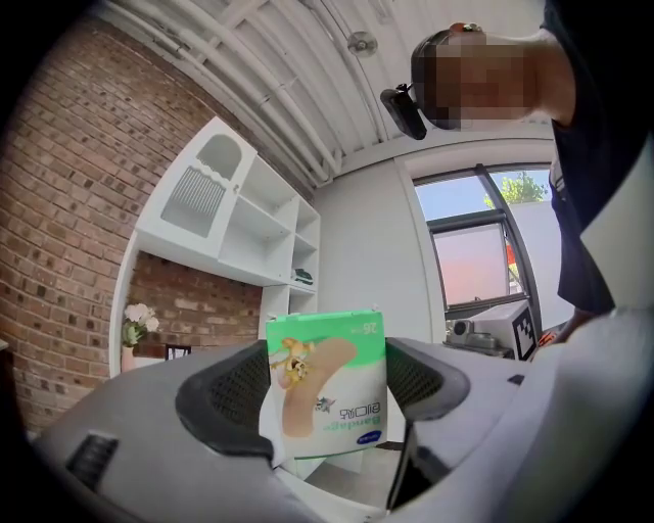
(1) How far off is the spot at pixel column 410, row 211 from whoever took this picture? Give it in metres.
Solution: It's about 1.28 metres away.
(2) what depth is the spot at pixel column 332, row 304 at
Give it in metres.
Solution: Estimated at 1.31 metres.
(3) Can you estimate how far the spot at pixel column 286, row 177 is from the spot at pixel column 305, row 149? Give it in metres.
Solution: approx 0.37 metres
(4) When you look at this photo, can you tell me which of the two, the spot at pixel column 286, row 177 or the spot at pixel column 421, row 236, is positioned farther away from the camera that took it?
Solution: It's the spot at pixel column 286, row 177.
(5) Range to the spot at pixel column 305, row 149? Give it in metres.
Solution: Looks like 1.32 metres.
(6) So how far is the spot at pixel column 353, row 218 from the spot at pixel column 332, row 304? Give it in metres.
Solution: It's about 0.88 metres.
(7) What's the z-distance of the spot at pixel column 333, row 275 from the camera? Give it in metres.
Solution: Looks like 1.41 metres.
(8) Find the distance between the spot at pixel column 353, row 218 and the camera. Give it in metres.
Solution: The spot at pixel column 353, row 218 sits about 1.54 metres away.
